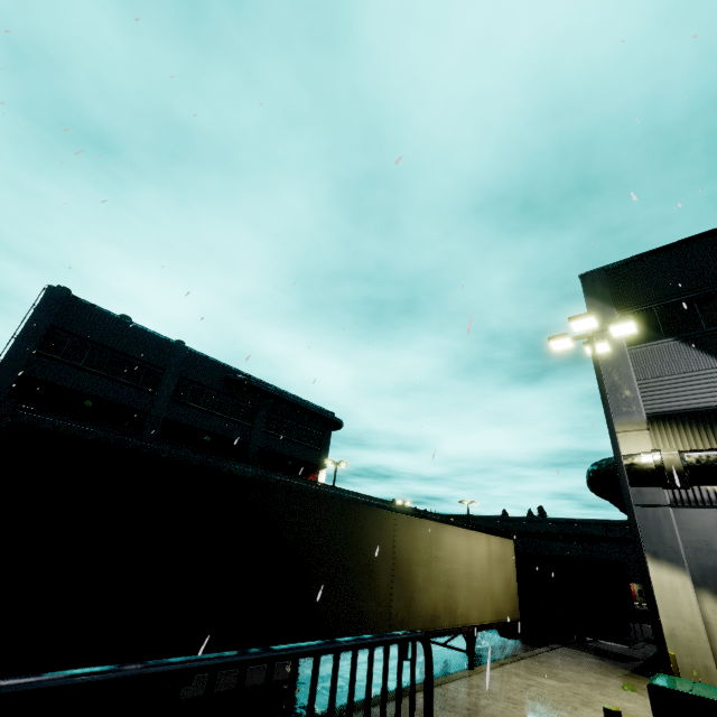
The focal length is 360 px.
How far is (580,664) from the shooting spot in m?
12.2

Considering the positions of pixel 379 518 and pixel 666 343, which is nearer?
pixel 379 518

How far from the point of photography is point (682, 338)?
43.4 feet

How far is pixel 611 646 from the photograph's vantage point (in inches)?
632

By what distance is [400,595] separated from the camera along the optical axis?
27.4 ft

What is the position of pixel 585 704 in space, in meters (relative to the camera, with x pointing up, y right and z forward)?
(-8.22, 5.40, 8.53)

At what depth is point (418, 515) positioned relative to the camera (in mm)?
9570

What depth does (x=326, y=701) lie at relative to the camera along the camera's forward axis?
7.66 m

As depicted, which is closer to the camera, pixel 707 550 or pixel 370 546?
pixel 370 546

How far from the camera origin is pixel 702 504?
1112cm

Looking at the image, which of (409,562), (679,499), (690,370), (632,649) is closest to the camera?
(409,562)

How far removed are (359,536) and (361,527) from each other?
0.19 meters

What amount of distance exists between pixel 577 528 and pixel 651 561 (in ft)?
195

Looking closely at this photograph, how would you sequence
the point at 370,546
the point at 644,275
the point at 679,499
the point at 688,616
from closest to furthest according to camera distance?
the point at 370,546 < the point at 688,616 < the point at 679,499 < the point at 644,275

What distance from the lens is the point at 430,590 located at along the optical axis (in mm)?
9219

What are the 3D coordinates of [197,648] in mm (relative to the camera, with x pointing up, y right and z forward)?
(-4064, -2256, 5031)

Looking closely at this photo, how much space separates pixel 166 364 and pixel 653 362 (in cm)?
2826

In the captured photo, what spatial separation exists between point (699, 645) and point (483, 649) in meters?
7.04

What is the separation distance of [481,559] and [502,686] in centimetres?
307

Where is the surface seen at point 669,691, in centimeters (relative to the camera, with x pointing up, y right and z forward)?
(-623, 581, 670)

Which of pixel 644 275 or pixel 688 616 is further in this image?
pixel 644 275

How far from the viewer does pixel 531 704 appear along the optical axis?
8125mm

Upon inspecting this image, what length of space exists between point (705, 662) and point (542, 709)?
5671 mm
